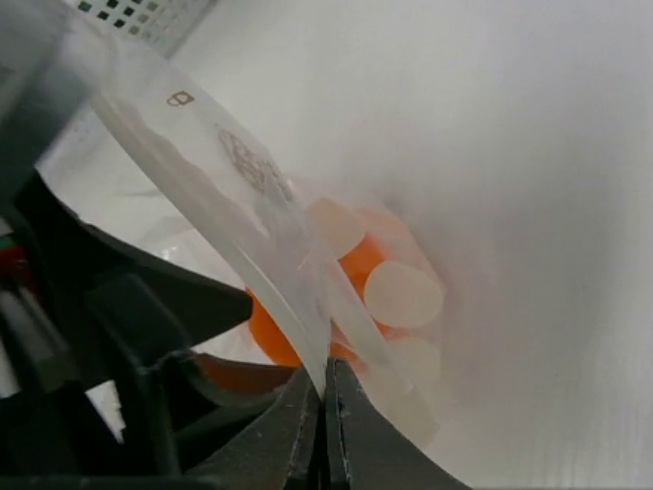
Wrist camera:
depth from camera for pixel <156, 402>
I need it in millimetres. Use a full sentence.

The distance from the camera to pixel <156, 402> comes out to 114 millimeters.

Depth of pixel <356, 124> from the viewer? I need it in millimetres. Use a full sentence.

Pixel <356, 124> has a depth from the camera of 344 millimeters.

What's the spatial distance between pixel <515, 149> and pixel <512, 329>? I need it in millimetres. Use a full sentence.

distance from pixel <515, 149> to pixel <512, 329> is roughly 87 millimeters

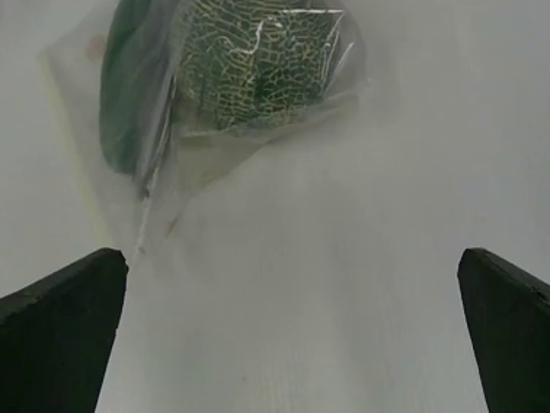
depth from camera for pixel <230, 330>
I need it in millimetres. Use a full sentence.

The distance from the camera to pixel <230, 330> comes out to 421 millimeters.

Depth of pixel <544, 5> from the viewer? I need it in millimetres. Use a full sentence.

Pixel <544, 5> has a depth from the camera of 429 millimeters.

What's the spatial distance between pixel <447, 310> and pixel <83, 7>? I need it in millimetres. Use a full sentence.

distance from pixel <447, 310> to pixel <83, 7> is roughly 413 millimeters

